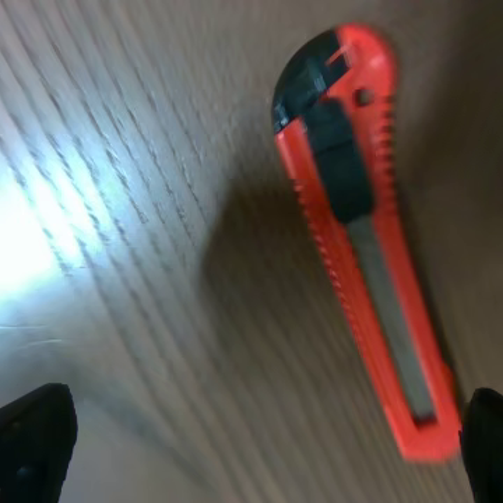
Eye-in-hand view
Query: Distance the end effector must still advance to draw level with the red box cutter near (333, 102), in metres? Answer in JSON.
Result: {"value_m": 0.061}
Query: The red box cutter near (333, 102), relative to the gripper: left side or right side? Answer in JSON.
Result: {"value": "right"}
